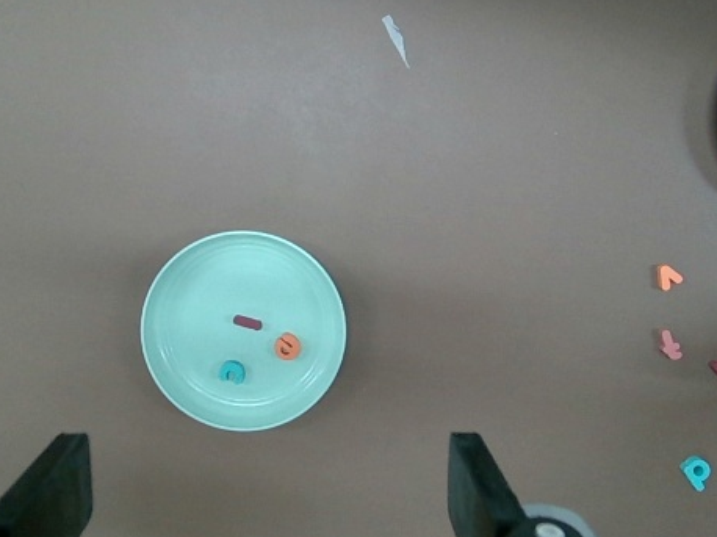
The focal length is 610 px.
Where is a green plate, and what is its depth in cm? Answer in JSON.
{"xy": [237, 273], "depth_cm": 59.9}
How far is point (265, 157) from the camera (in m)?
0.60
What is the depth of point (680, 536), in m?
0.63
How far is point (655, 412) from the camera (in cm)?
62.0
